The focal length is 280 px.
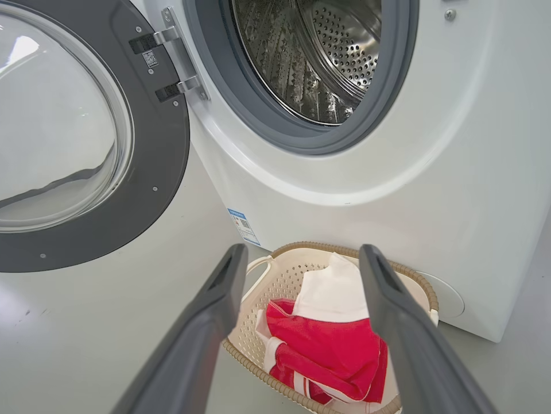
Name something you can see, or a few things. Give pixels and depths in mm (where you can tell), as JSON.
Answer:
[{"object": "cream basket", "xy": [271, 281], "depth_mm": 533}, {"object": "white washing machine", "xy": [443, 172], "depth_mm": 297}, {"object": "steel drum", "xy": [323, 57]}]

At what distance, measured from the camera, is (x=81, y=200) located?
0.480 m

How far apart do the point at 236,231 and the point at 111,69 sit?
0.560m

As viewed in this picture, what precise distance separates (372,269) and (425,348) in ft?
0.095

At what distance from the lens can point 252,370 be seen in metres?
0.366

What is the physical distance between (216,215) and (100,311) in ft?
1.493

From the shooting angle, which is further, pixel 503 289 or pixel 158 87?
pixel 158 87

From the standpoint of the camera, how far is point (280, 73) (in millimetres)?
549

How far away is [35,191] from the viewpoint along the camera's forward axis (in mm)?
442

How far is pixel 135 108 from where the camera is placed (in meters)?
0.479

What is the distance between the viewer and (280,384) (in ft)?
1.108

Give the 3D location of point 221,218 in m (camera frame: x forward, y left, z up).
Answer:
(1.012, 0.193, -0.044)

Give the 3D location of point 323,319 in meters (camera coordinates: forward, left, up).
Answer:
(0.444, -0.077, -0.184)

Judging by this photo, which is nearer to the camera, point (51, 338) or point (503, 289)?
point (503, 289)

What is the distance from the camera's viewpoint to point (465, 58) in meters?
0.240

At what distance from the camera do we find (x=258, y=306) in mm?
507

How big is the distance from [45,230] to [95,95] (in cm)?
22.7

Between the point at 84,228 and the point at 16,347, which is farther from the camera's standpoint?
the point at 16,347
